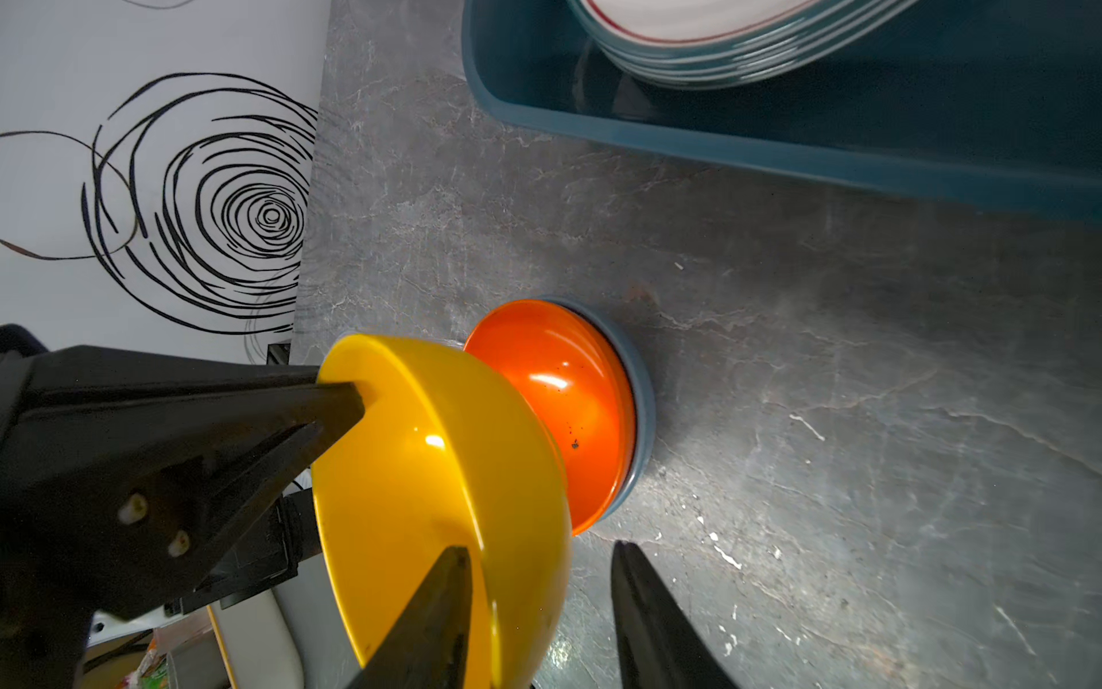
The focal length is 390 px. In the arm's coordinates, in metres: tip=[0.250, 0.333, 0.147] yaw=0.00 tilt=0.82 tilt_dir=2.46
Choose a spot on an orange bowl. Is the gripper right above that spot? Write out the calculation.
Orange bowl: at (537, 343)
Where the gripper would land: (534, 562)
Gap right in the picture: about -0.069 m
Gap up in the picture: about 0.051 m
Picture right, in the arm's axes = (cos(yaw), sin(yaw)) = (cos(0.00), sin(0.00)) = (1.000, 0.000)
Picture up, in the arm's axes = (-sin(yaw), cos(yaw)) = (0.000, 1.000)
Move = gap right * picture right + gap up * picture up = -0.069 * (1.000, 0.000) + 0.051 * (0.000, 1.000) = (-0.069, 0.051) m
Target = tip + move = (0.250, 0.333) + (-0.069, 0.051) = (0.181, 0.384) m
Distance to move = sqrt((-0.069)^2 + 0.051^2) = 0.086 m
Lined up (within 0.02 m)? 0.086 >= 0.02, so no
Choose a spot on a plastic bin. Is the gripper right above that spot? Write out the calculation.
Plastic bin: at (954, 106)
Where the gripper would land: (534, 562)
Gap right in the picture: about 0.090 m
Gap up in the picture: about 0.128 m
Picture right, in the arm's axes = (cos(yaw), sin(yaw)) = (cos(0.00), sin(0.00)) = (1.000, 0.000)
Picture up, in the arm's axes = (-sin(yaw), cos(yaw)) = (0.000, 1.000)
Move = gap right * picture right + gap up * picture up = 0.090 * (1.000, 0.000) + 0.128 * (0.000, 1.000) = (0.090, 0.128) m
Target = tip + move = (0.250, 0.333) + (0.090, 0.128) = (0.340, 0.461) m
Distance to move = sqrt(0.090^2 + 0.128^2) = 0.156 m
Lined up (within 0.02 m)? 0.156 >= 0.02, so no
